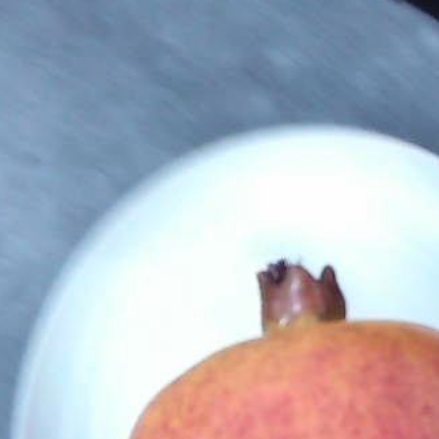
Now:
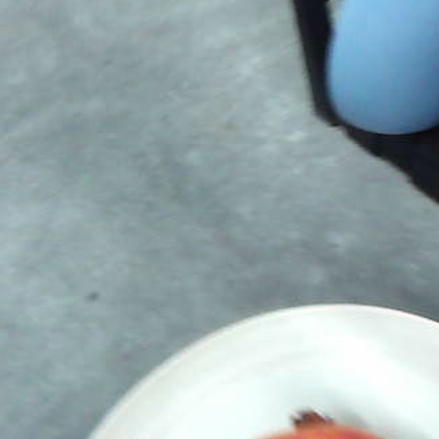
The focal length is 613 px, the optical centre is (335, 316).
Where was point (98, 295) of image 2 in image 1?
[37, 158]
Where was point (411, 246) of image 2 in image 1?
[360, 54]
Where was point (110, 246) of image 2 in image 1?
[39, 101]
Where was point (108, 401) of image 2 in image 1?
[65, 268]
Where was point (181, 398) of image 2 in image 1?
[130, 256]
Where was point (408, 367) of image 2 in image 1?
[360, 194]
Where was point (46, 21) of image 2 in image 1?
out of view
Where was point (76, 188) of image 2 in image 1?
out of view
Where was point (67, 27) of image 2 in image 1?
out of view
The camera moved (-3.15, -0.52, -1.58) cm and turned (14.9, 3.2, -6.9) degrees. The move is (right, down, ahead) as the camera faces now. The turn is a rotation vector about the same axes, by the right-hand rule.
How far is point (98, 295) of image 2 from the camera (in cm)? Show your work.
In image 1: (37, 158)
Lens distortion: small
Corrected for the turn = (37, 158) rotated by (-14.9, -3.2, 6.9) degrees = (18, 282)
Parallax in x = 18 − 98 = -80 px
Pixels from centre = 18 − 335 = -317 px
Depth = (focal length × move right − pixels from centre × move ahead) / parallax = (613 × (-3.15) − (-317) × (-1.58)) / (-80) = (-1930.95 − 500.86) / (-80) = -2431.81 / (-80) = 30.4 cm
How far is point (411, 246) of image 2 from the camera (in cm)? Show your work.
In image 1: (360, 54)
Lens distortion: small
Corrected for the turn = (360, 54) rotated by (-14.9, -3.2, 6.9) degrees = (345, 230)
Parallax in x = 345 − 411 = -66 px
Pixels from centre = 345 − 335 = 10 px
Depth = (focal length × move right − pixels from centre × move ahead) / parallax = (613 × (-3.15) − 10 × (-1.58)) / (-66) = (-1930.95 − (-15.8)) / (-66) = -1915.15 / (-66) = 29.0 cm
